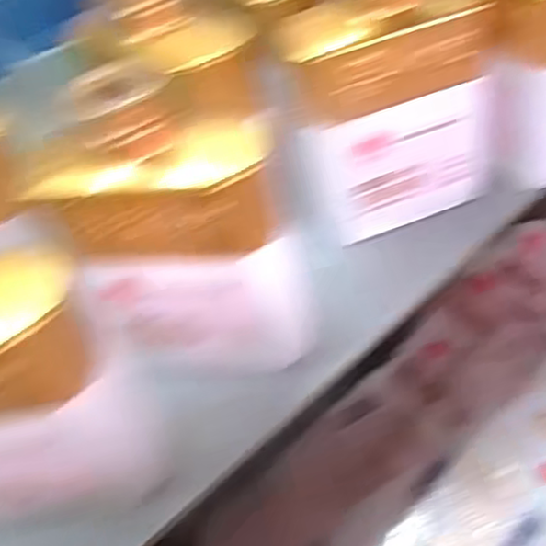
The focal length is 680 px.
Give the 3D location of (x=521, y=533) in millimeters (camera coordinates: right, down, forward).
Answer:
(156, 164, 404)

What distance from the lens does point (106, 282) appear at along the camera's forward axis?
1.129 ft

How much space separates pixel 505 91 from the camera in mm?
408

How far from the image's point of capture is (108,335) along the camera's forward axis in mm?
347

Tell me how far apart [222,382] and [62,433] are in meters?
0.086

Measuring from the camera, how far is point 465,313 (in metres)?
0.531

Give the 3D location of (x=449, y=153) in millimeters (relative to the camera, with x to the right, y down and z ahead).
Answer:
(110, -74, 420)

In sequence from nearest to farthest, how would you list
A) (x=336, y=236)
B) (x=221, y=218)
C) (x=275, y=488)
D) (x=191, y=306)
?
1. (x=221, y=218)
2. (x=191, y=306)
3. (x=336, y=236)
4. (x=275, y=488)

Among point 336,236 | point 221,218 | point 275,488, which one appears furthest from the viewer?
point 275,488

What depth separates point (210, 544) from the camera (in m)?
0.442

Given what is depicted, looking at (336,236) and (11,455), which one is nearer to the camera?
(11,455)

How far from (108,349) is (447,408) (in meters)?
0.259

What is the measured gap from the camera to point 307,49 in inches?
14.52

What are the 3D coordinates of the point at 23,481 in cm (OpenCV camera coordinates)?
(-11.4, 9.7, 32.4)

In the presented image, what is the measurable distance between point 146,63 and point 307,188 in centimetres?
10.9

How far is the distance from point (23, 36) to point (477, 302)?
0.427 m

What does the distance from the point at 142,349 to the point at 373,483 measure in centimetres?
20.4

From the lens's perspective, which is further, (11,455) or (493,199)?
(493,199)

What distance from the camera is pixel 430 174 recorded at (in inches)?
16.65

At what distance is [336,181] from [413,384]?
0.578 ft

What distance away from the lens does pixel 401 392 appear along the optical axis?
19.39 inches

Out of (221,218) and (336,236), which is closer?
(221,218)

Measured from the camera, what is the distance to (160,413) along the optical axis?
1.181ft
